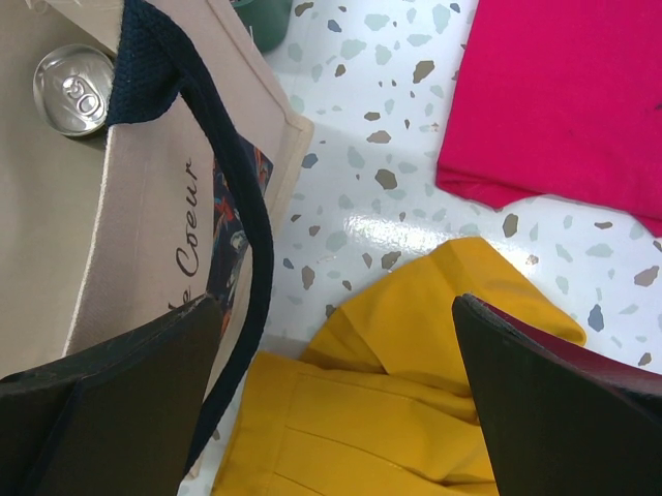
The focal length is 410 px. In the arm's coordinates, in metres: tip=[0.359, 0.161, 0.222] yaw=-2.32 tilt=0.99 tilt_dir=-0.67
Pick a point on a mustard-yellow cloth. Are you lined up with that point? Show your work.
Mustard-yellow cloth: at (370, 415)
Going straight down, the gripper lands at: (365, 300)
Offset right in the picture: about 0.005 m
Offset up in the picture: about -0.086 m
Picture right, in the arm's axes = (cos(yaw), sin(yaw)) = (cos(-2.32), sin(-2.32)) = (-0.681, -0.732)
Picture up, in the arm's axes = (-sin(yaw), cos(yaw)) = (0.732, -0.681)
Move = offset right * picture right + offset up * picture up = 0.005 * (-0.681, -0.732) + (-0.086) * (0.732, -0.681) = (-0.066, 0.055) m
New position = tip + move = (0.359, 0.161) + (-0.066, 0.055) = (0.293, 0.216) m
Distance to move = sqrt((-0.066)^2 + 0.055^2) = 0.086 m
Lined up (within 0.02 m)? 0.086 >= 0.02, so no
